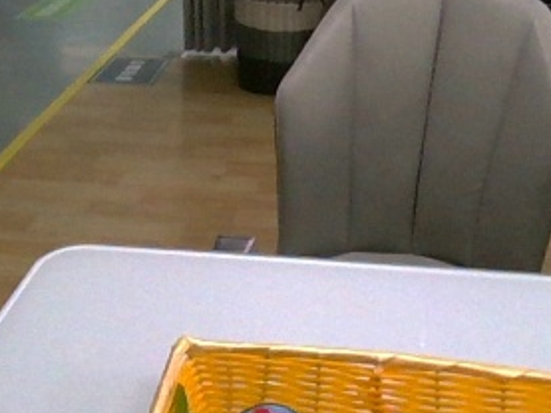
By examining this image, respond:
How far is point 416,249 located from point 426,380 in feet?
2.29

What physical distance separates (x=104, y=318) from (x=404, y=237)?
2.014ft

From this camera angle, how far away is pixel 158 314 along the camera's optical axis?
28.84 inches

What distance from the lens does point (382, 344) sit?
689mm

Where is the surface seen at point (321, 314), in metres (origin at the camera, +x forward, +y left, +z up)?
(0.734, -0.042, -0.101)

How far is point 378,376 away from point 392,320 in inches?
7.45

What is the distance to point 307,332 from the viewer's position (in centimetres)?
70.6

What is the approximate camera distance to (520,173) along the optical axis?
1099mm

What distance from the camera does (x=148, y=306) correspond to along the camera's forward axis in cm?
74.6

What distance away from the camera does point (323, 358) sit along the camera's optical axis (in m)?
0.54

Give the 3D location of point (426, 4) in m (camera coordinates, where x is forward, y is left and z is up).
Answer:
(1.098, -0.202, 0.268)

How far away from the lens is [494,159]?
1.11 meters

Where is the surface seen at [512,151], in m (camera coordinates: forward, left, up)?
(1.096, -0.322, 0.073)

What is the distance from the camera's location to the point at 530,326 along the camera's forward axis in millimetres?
719

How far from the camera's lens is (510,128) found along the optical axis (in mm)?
1089
